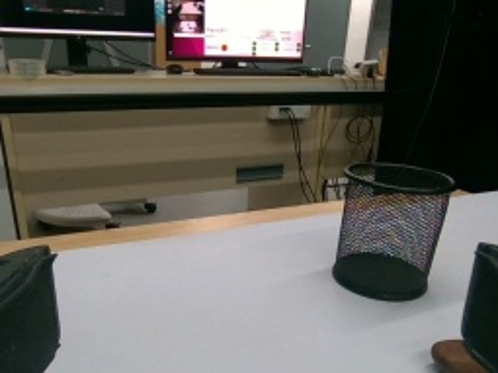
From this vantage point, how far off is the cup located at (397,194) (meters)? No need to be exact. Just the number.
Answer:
0.32
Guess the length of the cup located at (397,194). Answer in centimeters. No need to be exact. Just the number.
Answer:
12
